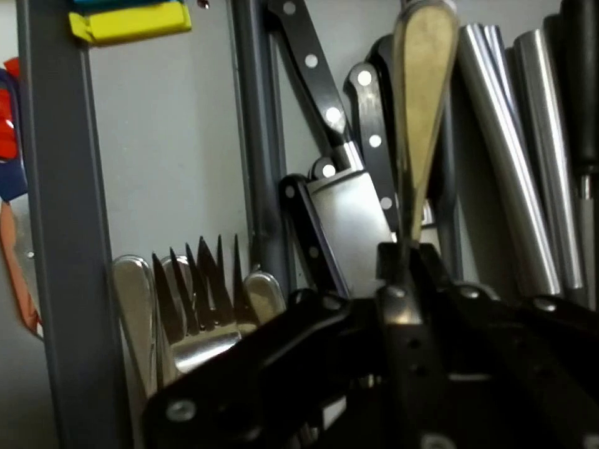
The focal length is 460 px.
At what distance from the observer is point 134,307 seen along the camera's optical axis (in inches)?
11.12

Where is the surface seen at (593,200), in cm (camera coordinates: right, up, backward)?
(18.6, 1.5, -28.3)

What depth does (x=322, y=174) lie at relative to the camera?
28.0 cm

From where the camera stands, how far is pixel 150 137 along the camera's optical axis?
28.5 cm

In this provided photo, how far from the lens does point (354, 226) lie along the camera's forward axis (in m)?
0.276

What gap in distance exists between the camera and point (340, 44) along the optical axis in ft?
0.955

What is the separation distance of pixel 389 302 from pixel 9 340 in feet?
0.844

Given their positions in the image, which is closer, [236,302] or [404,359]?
[404,359]

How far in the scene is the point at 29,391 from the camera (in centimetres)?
28.0

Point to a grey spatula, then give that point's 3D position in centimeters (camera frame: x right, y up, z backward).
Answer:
(12, 373), at (-17.1, -8.9, -28.0)

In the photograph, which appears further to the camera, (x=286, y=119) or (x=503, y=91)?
(x=286, y=119)

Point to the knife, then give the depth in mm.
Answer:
(427, 81), 148 mm

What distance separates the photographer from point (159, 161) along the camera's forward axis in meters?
0.286

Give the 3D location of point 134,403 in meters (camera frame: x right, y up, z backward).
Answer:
(-0.103, -0.113, -0.292)

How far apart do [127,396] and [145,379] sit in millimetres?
22

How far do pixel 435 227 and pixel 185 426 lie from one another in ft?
0.740

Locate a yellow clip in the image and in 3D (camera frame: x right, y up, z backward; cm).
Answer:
[143, 23], at (-9.1, 11.7, -27.1)

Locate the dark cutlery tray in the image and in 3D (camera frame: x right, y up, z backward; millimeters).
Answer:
(70, 250), at (-128, -14, -262)

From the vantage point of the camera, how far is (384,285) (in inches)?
5.25

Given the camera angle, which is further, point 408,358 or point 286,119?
point 286,119

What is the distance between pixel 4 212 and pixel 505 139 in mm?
298
